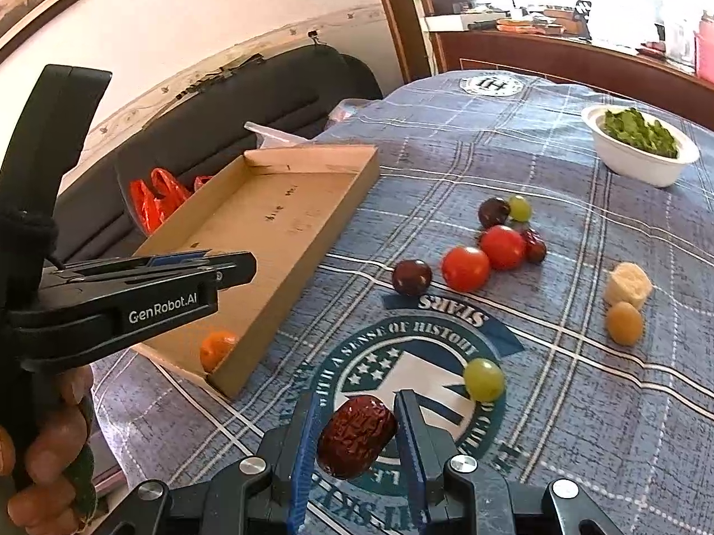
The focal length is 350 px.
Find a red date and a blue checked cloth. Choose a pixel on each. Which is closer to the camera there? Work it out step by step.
Red date: at (357, 436), depth ≈ 10.7 cm
Blue checked cloth: at (598, 430), depth ≈ 14.7 cm
Compare the depths: 10.7 < 14.7
Closer: red date
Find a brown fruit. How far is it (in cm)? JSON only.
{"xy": [624, 322], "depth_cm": 16.5}
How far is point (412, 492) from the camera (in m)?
0.08
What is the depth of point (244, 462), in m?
0.08
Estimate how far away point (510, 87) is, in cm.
50.0
